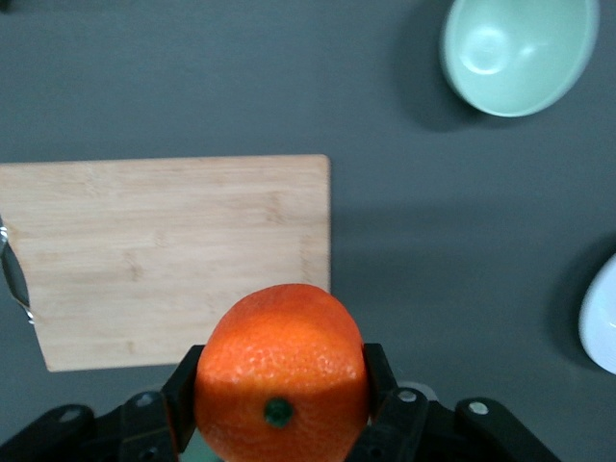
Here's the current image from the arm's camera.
I'd like the distance from the camera to the spot at (57, 438).
=> About 95 millimeters
How far away from the viewer does the wooden cutting board at (164, 254) sit?
=> About 399 millimeters
So how far away from us is the orange at (282, 371) in this picture?
=> About 119 millimeters
Find the depth of the mint-green bowl at (516, 54).
=> About 372 millimeters
Which is the far one, the spot at (568, 60) or the spot at (64, 398)?
=> The spot at (64, 398)
What's the range from the camera to the spot at (191, 86)?
=> About 361 millimeters
How far away does the spot at (288, 316) sit from the point where this was shot?
=> About 131 millimeters
depth from camera for the spot at (581, 144)
=> About 422 millimeters
